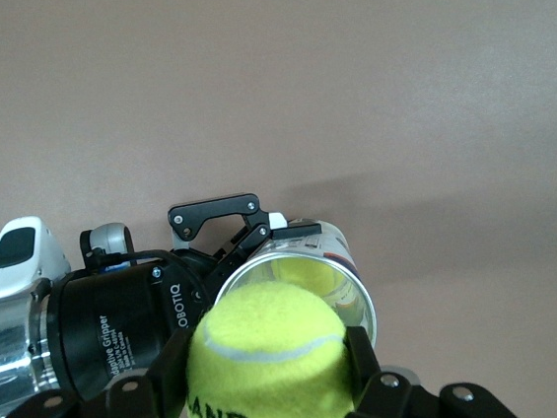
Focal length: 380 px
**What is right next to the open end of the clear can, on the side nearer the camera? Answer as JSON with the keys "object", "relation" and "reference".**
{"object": "tennis ball", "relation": "next to", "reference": "clear can"}

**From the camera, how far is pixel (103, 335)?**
21 cm

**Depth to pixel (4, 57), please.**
40 cm

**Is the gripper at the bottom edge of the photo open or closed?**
It is closed around a tennis ball, which keeps its fingers apart.

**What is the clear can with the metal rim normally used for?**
It is normally used to store and carry tennis balls.

